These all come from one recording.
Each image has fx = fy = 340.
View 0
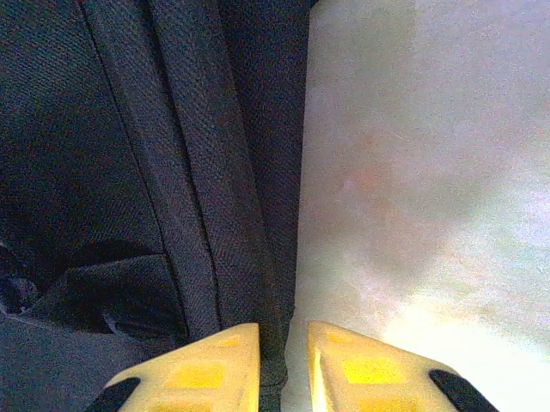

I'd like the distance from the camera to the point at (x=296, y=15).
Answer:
4.2 inches.
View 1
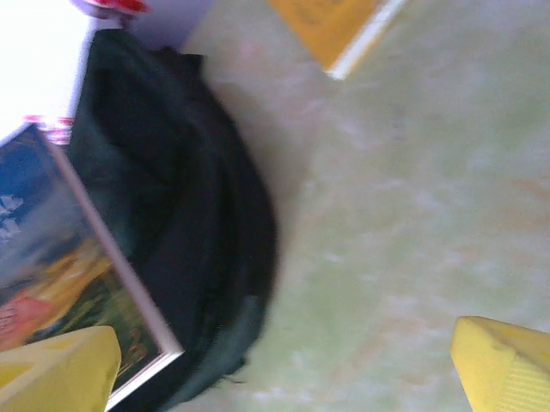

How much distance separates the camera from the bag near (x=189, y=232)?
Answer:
12.4 inches.
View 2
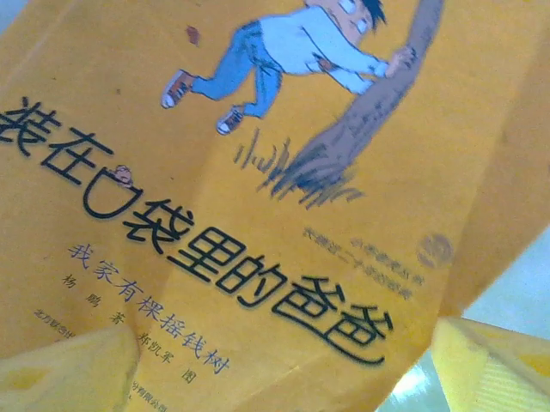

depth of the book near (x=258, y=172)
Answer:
3.9 inches.
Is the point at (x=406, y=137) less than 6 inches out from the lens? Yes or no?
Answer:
Yes.
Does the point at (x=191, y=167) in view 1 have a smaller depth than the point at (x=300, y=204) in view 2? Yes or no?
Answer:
No.
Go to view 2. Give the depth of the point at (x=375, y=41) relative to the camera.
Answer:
4.0 inches.
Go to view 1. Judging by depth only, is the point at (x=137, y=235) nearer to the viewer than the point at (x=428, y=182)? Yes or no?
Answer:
No.
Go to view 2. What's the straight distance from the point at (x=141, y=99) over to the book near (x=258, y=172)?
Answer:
1.7 inches.
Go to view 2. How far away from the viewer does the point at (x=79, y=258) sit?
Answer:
3.8 inches.
